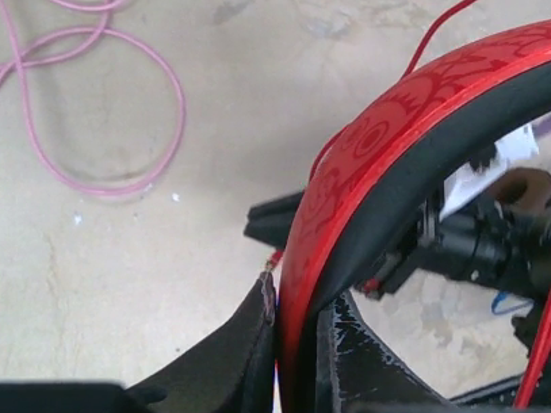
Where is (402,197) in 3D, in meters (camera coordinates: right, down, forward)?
(0.024, -0.002, 0.106)

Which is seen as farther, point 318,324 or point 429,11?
point 429,11

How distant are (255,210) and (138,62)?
152mm

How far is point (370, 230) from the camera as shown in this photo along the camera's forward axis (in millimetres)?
108

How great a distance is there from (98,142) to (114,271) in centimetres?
9.6

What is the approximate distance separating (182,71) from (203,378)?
1.313 ft

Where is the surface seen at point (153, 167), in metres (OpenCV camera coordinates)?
(-0.091, -0.030, 0.454)

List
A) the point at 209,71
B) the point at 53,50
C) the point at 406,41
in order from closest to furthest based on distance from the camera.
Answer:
the point at 53,50
the point at 209,71
the point at 406,41

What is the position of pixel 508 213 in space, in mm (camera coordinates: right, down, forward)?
(150, 4, 359)

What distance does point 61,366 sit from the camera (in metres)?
0.44

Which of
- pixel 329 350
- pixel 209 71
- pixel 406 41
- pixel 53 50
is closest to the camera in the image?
pixel 329 350

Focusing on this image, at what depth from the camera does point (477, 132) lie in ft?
0.34

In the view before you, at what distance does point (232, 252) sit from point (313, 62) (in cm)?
17.3

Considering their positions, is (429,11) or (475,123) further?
(429,11)

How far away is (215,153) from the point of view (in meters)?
0.47

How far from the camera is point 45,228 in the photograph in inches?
17.07

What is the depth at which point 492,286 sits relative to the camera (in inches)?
14.37

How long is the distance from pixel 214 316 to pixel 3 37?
0.25 metres

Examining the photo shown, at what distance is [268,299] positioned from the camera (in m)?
0.12

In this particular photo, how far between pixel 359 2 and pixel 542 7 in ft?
0.70

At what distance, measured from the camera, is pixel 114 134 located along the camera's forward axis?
444mm

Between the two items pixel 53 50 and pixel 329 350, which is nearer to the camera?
pixel 329 350

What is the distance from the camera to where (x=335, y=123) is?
0.50 metres
